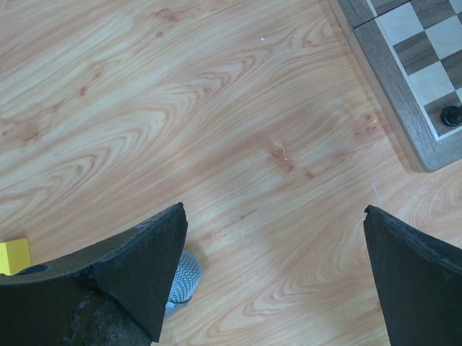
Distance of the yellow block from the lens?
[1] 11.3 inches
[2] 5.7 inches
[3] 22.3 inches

1

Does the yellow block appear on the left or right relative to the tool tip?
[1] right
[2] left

2

